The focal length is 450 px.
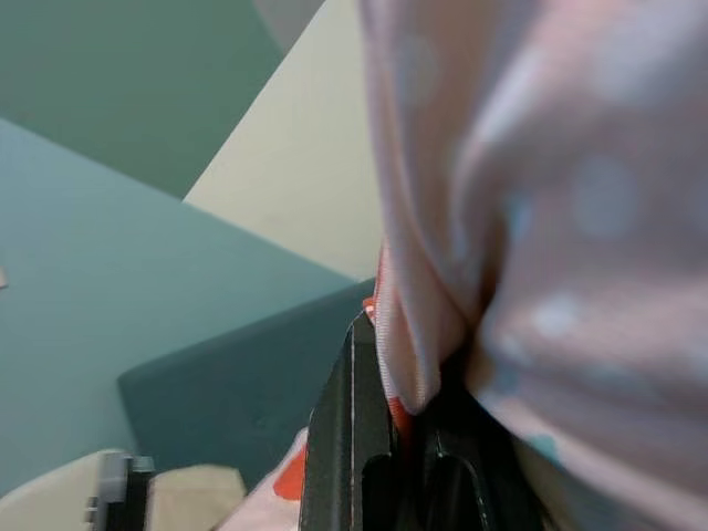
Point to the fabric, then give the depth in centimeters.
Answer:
[410,333], 6.6 centimeters

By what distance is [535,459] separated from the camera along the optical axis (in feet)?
0.22

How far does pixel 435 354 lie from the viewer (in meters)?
0.07

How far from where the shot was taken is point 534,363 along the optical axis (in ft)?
0.21

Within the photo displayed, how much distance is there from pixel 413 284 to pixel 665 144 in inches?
1.45

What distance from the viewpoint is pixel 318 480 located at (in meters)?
0.07

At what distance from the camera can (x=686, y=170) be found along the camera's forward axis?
2.22 inches

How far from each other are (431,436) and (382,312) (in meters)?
0.02

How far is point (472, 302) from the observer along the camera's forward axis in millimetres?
67

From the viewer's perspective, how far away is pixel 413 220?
6.1cm

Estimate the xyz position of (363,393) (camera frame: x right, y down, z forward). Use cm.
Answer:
(0.1, 2.2, 7.3)

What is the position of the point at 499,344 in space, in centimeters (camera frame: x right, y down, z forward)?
(2.2, 1.2, 6.7)

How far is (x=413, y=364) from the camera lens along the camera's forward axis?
6.8 centimetres

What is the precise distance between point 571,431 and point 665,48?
0.05 meters

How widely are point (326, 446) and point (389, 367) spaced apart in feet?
0.05
